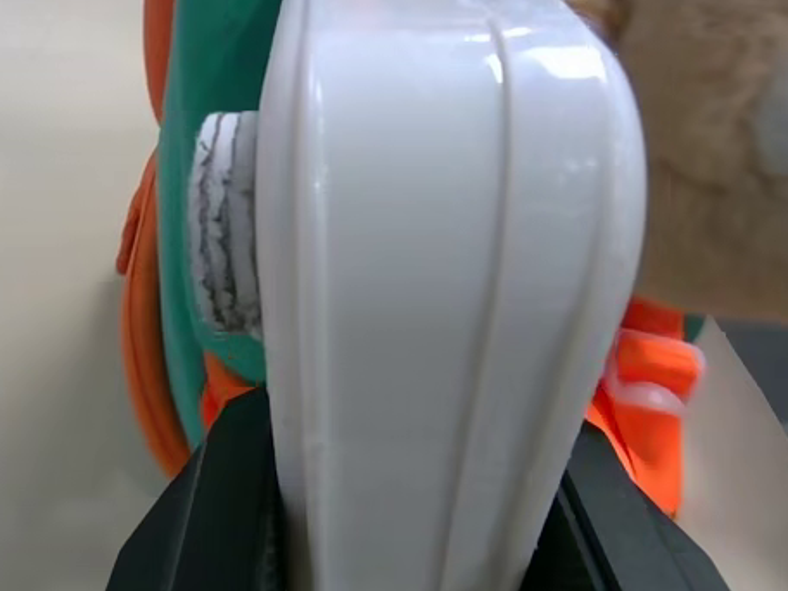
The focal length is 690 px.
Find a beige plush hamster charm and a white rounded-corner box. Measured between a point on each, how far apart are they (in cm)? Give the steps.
Beige plush hamster charm: at (750, 47), depth ≈ 9.5 cm
White rounded-corner box: at (451, 182), depth ≈ 5.3 cm
Difference in the image plane ≈ 5.8 cm
Depth difference = 9.5 − 5.3 = 4.2 cm
Straight-line distance = √(difference in the image plane² + depth difference²) = √(5.8² + 4.2²) = 7.2 cm
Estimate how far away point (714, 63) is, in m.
0.10
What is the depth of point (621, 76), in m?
0.06
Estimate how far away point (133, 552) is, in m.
0.06
